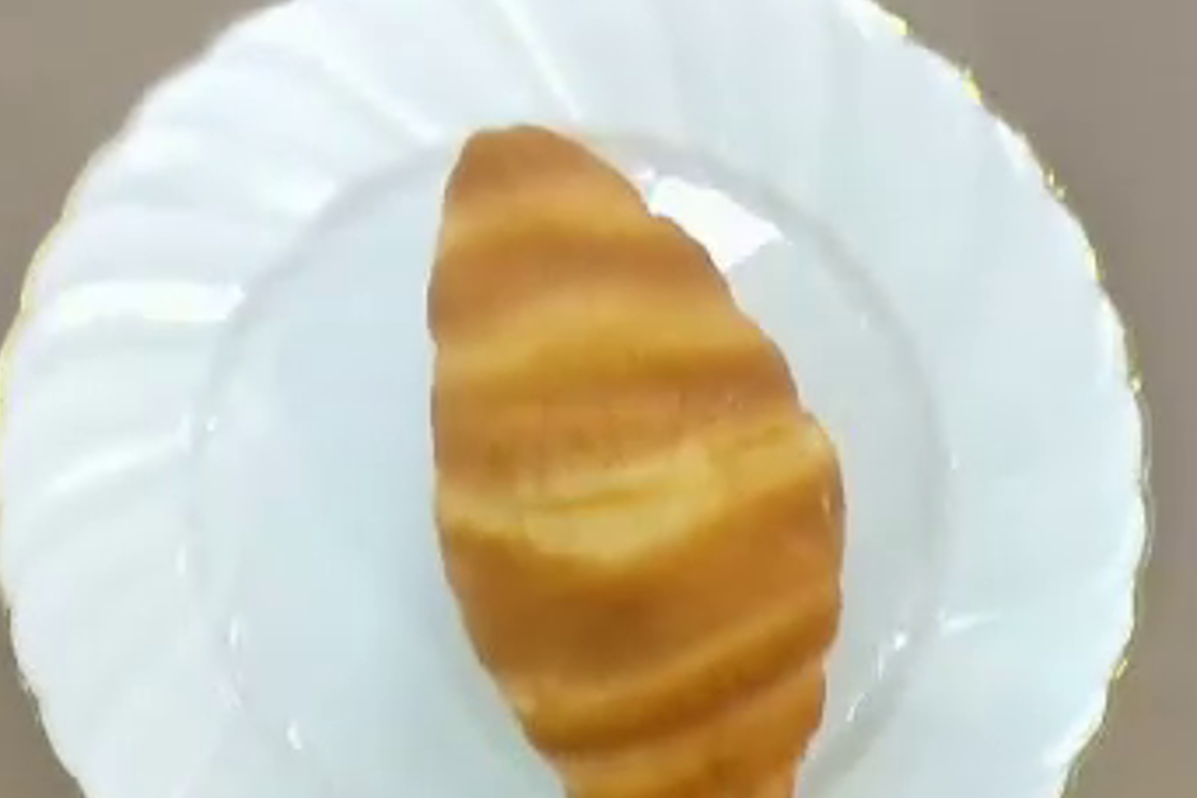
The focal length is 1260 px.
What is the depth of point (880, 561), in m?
0.24
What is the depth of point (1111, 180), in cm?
23.0
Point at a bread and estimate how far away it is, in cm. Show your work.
Location: (631, 502)
Endpoints: (434, 529), (840, 518)
Size in the image = sqrt((840 - 434)^2 + (529 - 518)^2) = 406 px
Physical size: about 6.8 cm
Distance = focal length * physical size / size in the image = 1260 * 6.8 / 406 = 21.1 cm
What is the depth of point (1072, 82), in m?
0.23
